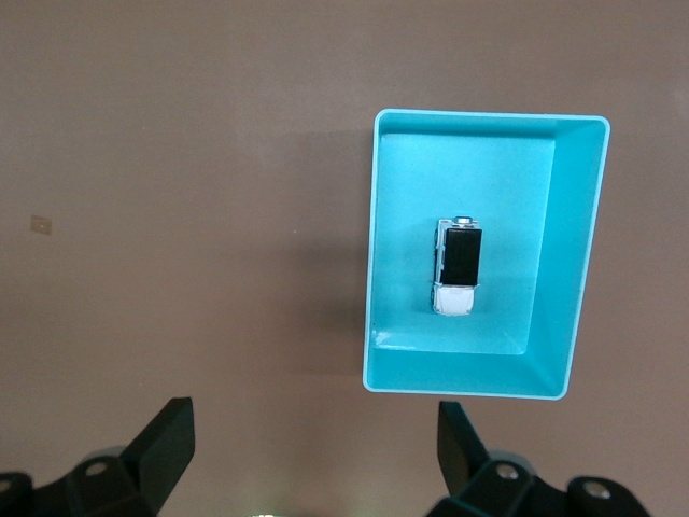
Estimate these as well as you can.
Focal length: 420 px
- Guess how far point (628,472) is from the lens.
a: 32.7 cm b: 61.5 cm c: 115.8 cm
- b: 61.5 cm
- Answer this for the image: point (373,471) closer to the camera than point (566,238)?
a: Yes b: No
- b: No
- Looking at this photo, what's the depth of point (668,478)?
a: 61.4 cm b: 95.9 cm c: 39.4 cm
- a: 61.4 cm
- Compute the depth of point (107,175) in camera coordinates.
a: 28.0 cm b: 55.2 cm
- b: 55.2 cm
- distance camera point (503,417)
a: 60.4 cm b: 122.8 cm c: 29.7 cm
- a: 60.4 cm
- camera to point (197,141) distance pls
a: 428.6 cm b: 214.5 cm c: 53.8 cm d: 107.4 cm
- c: 53.8 cm
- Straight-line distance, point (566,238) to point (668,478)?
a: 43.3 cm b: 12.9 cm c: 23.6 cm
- a: 43.3 cm
